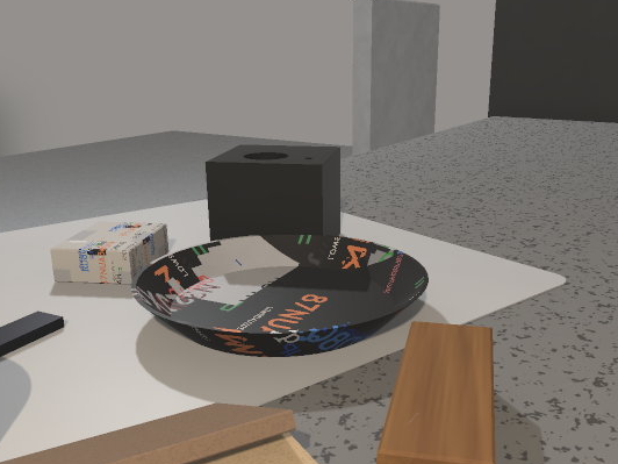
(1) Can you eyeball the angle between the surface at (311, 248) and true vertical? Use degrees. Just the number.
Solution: 44
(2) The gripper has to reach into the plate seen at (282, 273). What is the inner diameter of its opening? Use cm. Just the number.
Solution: 15.7
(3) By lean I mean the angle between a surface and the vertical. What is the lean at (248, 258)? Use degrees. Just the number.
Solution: 45
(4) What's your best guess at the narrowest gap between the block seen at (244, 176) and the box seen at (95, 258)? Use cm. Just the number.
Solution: 3.4
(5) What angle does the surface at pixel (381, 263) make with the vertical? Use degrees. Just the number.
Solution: 44
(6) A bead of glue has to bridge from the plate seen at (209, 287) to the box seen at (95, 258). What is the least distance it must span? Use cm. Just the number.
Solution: 2.6
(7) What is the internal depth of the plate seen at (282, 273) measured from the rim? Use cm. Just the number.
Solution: 1.7
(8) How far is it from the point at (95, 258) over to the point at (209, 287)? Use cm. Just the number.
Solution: 7.8
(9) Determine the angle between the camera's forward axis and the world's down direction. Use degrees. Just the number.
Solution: 74
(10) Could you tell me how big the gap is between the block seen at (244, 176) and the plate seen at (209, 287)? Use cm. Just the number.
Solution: 0.4
